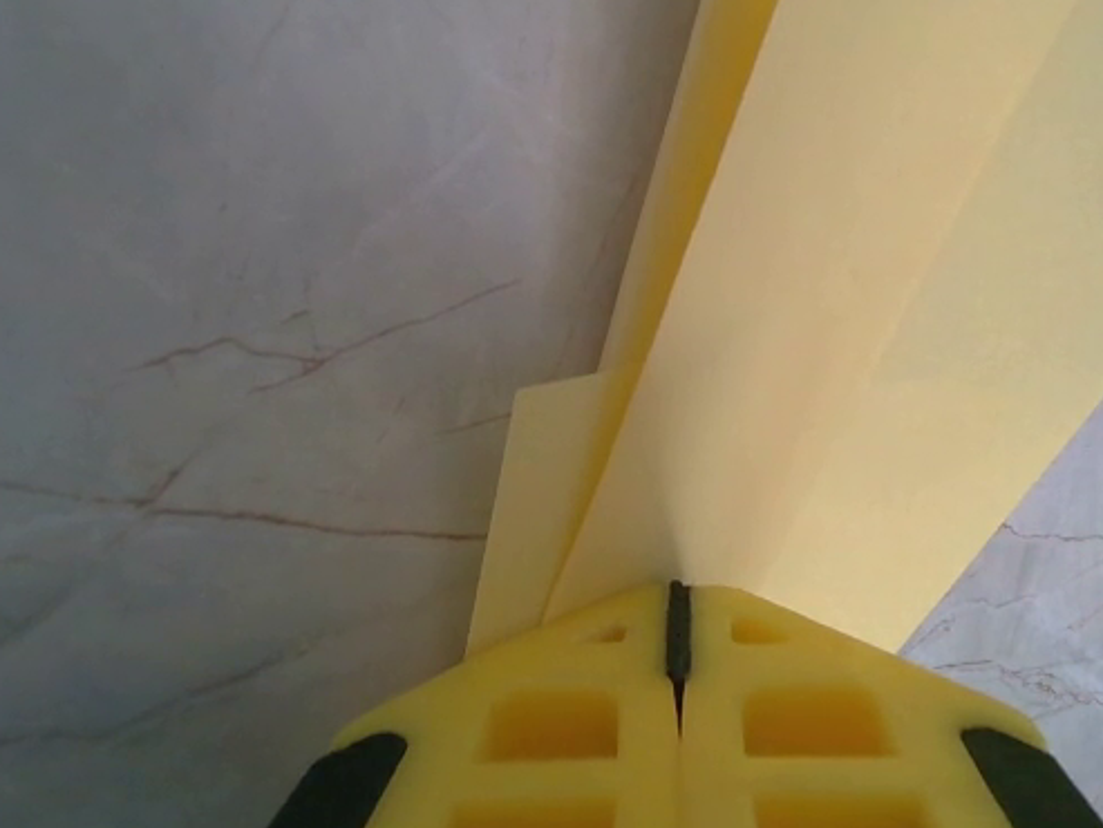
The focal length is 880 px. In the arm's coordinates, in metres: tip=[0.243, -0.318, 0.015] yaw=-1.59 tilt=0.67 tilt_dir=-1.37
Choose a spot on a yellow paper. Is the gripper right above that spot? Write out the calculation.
Yellow paper: pixel (889, 334)
Spot straight below the gripper: (664, 626)
Error right in the image ≈ 0.029 m
Error up in the image ≈ 0.028 m
Image right, in the arm's axes = (cos(yaw), sin(yaw)) = (cos(-1.59), sin(-1.59)) = (-0.019, -1.000)
Image up, in the arm's axes = (-sin(yaw), cos(yaw)) = (1.000, -0.019)
Move = error right * image right + error up * image up = 0.029 * (-0.019, -1.000) + 0.028 * (1.000, -0.019) = (0.027, -0.030) m
New position = tip + move = (0.243, -0.318) + (0.027, -0.030) = (0.270, -0.348) m
Distance to move = sqrt(0.027^2 + (-0.030)^2) = 0.040 m
Lined up (within 0.02 m)? 0.040 >= 0.02, so no
